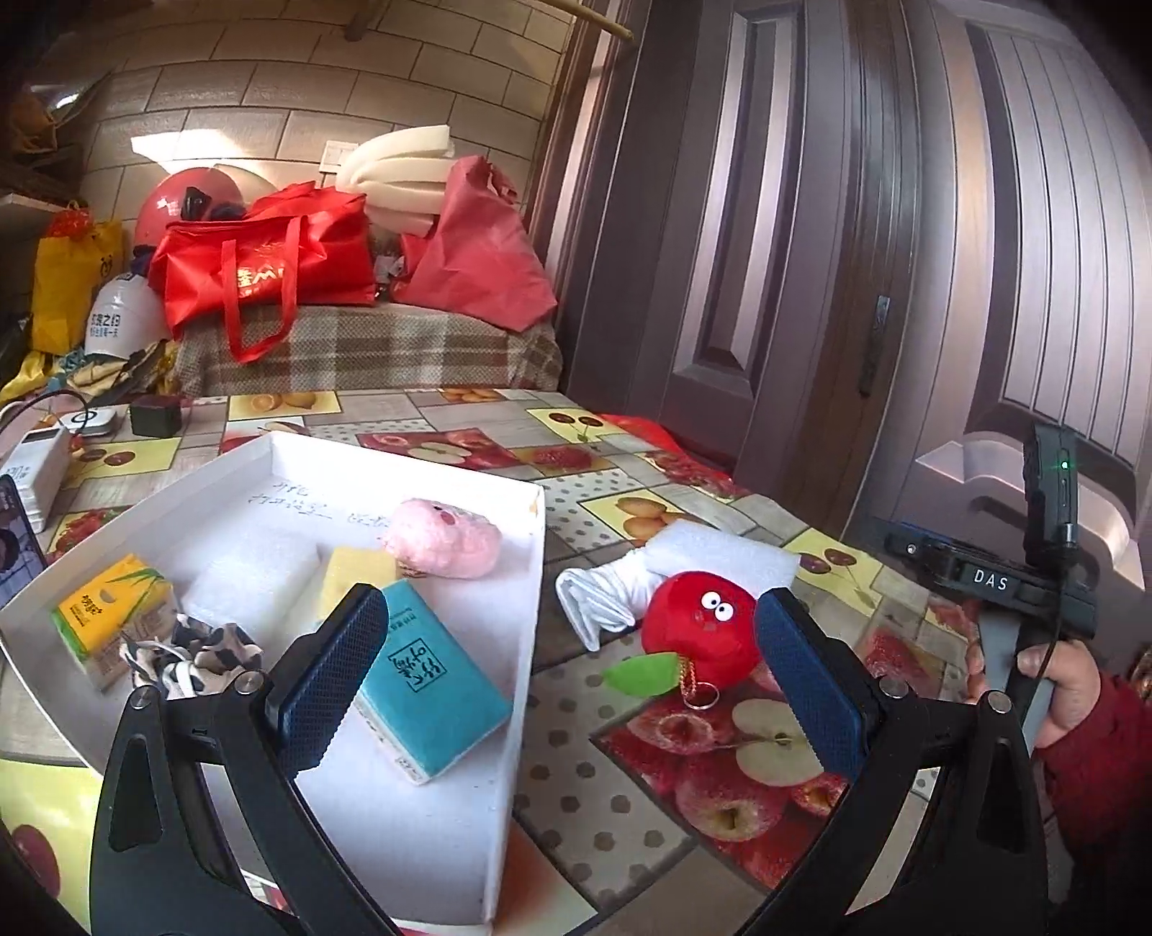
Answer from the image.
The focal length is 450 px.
<question>Which way would a fan aimed from the red apple plush at 699,631 at the pink plush at 443,537 push the air, left or right as seen by the camera?
[A] left [B] right</question>
<answer>A</answer>
<question>Splitting the image with a vertical line between the red apple plush at 699,631 and the pink plush at 443,537, is the red apple plush at 699,631 in the left or right part?
[A] left [B] right</question>
<answer>B</answer>
